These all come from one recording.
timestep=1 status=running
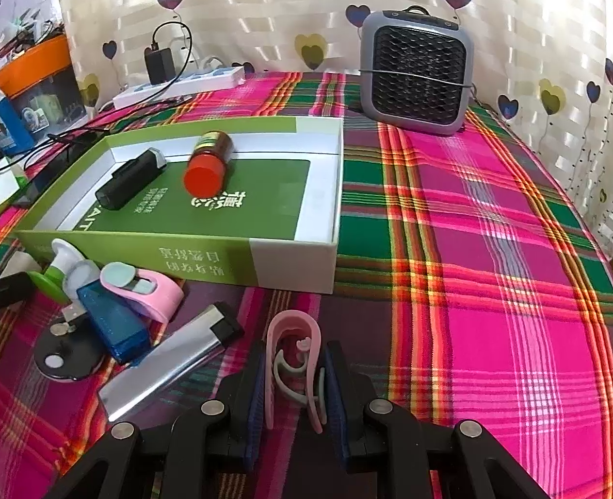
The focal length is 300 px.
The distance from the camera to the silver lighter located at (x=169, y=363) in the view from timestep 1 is four inches.
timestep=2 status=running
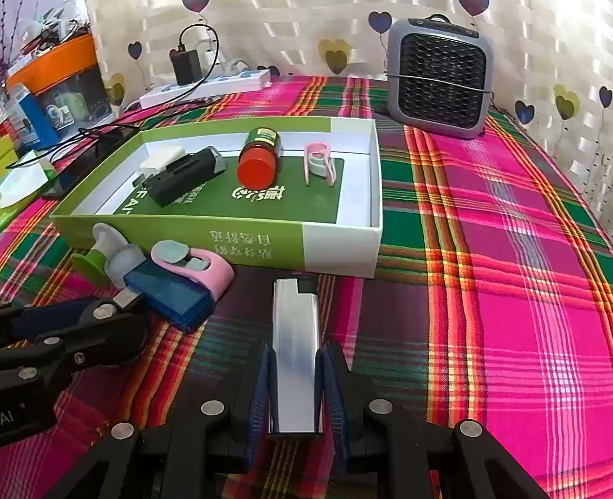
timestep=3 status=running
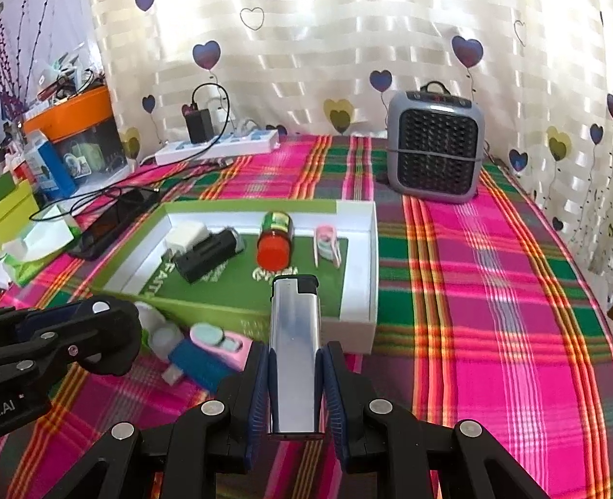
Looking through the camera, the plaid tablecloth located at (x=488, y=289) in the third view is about nine inches away.
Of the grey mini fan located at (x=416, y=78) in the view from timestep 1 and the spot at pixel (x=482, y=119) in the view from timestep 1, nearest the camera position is the grey mini fan located at (x=416, y=78) in the view from timestep 1.
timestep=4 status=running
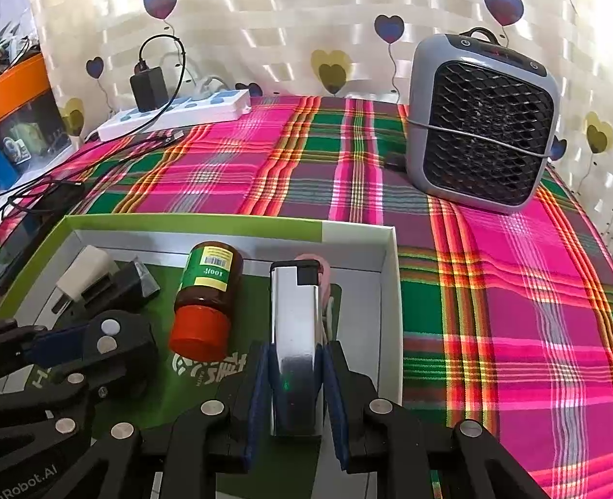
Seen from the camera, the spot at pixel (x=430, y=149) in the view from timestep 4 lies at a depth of eight inches.
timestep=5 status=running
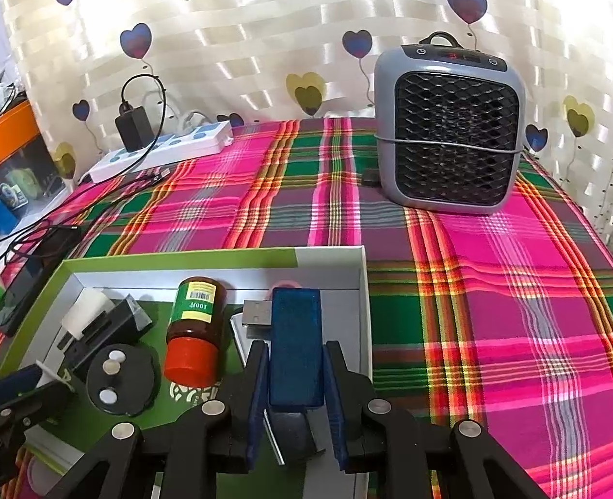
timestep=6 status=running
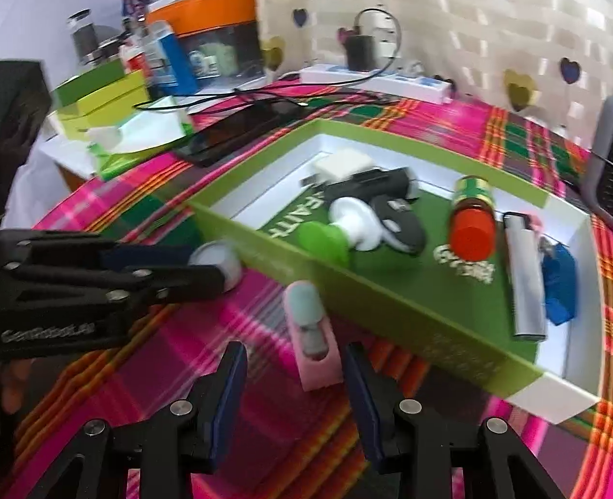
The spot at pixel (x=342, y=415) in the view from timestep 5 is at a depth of three inches.
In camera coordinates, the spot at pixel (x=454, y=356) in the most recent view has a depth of four inches.
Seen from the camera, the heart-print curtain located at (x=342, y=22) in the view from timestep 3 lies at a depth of seventeen inches.
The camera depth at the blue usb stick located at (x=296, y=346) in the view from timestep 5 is four inches.
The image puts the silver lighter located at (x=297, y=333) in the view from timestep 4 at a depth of five inches.
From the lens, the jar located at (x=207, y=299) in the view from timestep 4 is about five inches away.
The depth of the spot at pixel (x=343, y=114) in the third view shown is twenty-two inches.
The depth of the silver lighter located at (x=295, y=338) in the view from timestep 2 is five inches.
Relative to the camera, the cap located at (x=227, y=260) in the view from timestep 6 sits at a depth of six inches.
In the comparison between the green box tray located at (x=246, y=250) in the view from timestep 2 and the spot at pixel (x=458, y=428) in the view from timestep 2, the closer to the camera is the spot at pixel (x=458, y=428) in the view from timestep 2.
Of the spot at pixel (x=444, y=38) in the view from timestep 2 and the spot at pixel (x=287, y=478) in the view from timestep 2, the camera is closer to the spot at pixel (x=287, y=478) in the view from timestep 2.
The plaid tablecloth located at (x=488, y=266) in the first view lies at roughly six inches from the camera.
